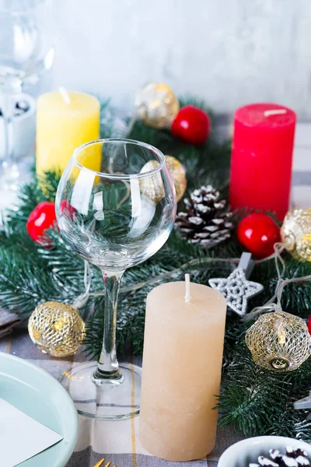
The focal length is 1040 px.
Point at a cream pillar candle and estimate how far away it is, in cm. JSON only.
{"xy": [181, 370], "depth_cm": 69.8}
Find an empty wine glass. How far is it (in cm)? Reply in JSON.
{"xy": [114, 242], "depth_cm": 72.8}
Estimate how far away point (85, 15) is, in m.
1.26
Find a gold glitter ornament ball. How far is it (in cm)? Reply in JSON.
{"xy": [57, 328], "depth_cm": 79.3}
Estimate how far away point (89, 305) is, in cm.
86.0
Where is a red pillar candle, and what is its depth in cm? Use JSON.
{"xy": [263, 158], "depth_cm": 96.3}
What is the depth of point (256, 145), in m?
0.96
